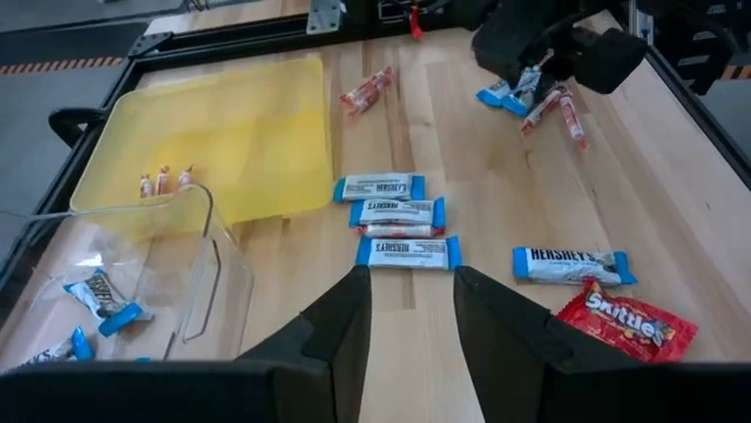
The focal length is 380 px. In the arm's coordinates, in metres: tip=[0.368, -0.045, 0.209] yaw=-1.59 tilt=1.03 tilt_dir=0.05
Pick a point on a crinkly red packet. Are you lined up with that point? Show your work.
Crinkly red packet: at (645, 330)
Going straight down, the gripper lands: below the picture
Gap right in the picture: about 0.165 m
Gap up in the picture: about 0.055 m
Picture right, in the arm's axes = (cos(yaw), sin(yaw)) = (cos(-1.59), sin(-1.59)) = (-0.019, -1.000)
Picture up, in the arm's axes = (-sin(yaw), cos(yaw)) = (1.000, -0.019)
Move = gap right * picture right + gap up * picture up = 0.165 * (-0.019, -1.000) + 0.055 * (1.000, -0.019) = (0.052, -0.166) m
Target = tip + move = (0.368, -0.045) + (0.052, -0.166) = (0.420, -0.211) m
Length of the move = sqrt(0.052^2 + (-0.166)^2) = 0.174 m
Lined up (within 0.02 m)? 0.174 >= 0.02, so no
